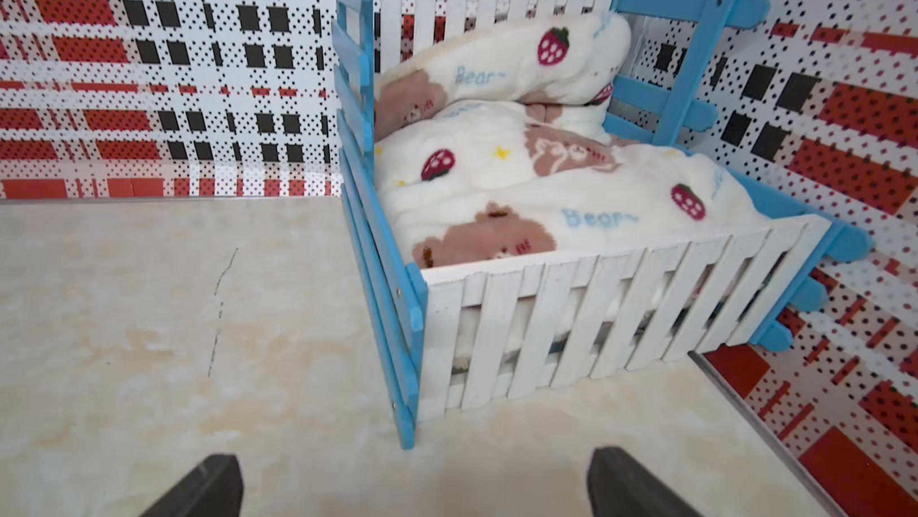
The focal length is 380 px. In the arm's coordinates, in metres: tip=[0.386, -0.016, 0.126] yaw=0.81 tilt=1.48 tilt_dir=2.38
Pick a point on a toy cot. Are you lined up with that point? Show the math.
Toy cot: at (598, 311)
Where the gripper would land if lowered vertically: below the picture
Gap right in the picture: about 0.110 m
Gap up in the picture: about 0.121 m
Picture right, in the arm's axes = (cos(yaw), sin(yaw)) = (cos(0.81), sin(0.81)) = (0.689, 0.724)
Picture up, in the arm's axes = (-sin(yaw), cos(yaw)) = (-0.724, 0.689)
Move = gap right * picture right + gap up * picture up = 0.110 * (0.689, 0.724) + 0.121 * (-0.724, 0.689) = (-0.012, 0.163) m
Target = tip + move = (0.386, -0.016) + (-0.012, 0.163) = (0.374, 0.147) m
Distance to move = sqrt((-0.012)^2 + 0.163^2) = 0.163 m
Lined up (within 0.02 m)? 0.163 >= 0.02, so no
